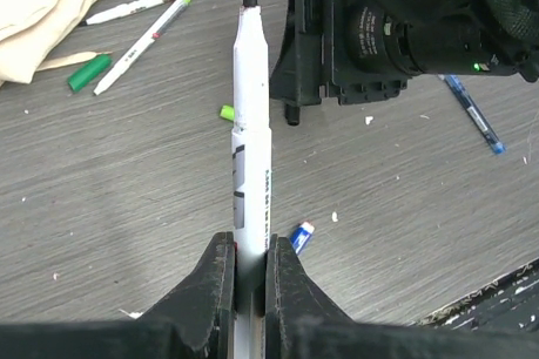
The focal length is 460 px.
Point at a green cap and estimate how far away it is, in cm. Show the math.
Pixel: (93, 67)
Edge pixels: (71, 86), (109, 55)
Span in pixels = sqrt((109 - 71)^2 + (86 - 55)^2) = 49 px
True span ≈ 4.2 cm
Depth = focal length * true span / span in pixels = 460 * 4.2 / 49 = 39.4 cm
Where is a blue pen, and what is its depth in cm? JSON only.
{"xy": [460, 93], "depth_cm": 48.1}
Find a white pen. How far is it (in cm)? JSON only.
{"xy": [157, 28], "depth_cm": 41.1}
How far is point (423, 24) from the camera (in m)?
0.232
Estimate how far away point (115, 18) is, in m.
0.409
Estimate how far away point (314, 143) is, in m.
0.430
